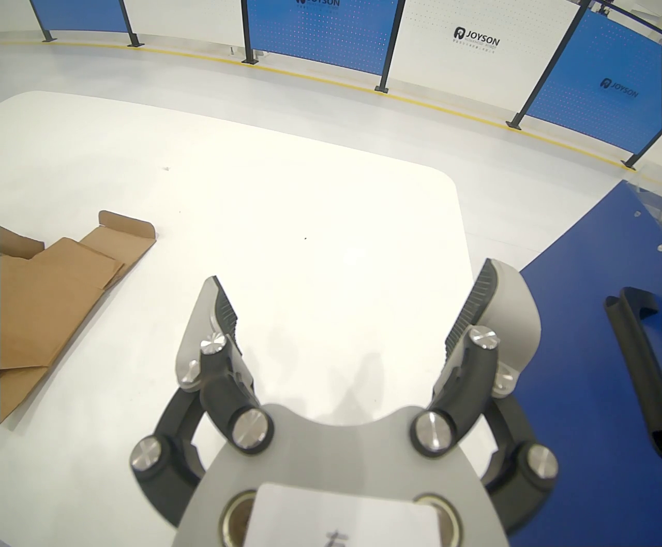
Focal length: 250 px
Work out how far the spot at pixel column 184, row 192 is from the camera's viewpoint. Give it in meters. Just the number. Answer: 0.345
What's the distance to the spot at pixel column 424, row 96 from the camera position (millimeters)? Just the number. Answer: 2652
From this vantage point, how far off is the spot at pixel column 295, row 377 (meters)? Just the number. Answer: 0.225
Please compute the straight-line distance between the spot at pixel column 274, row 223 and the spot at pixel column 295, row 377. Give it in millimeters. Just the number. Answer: 199
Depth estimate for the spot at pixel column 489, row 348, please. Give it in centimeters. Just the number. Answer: 7.1
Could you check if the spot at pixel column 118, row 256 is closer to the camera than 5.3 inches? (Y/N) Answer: N
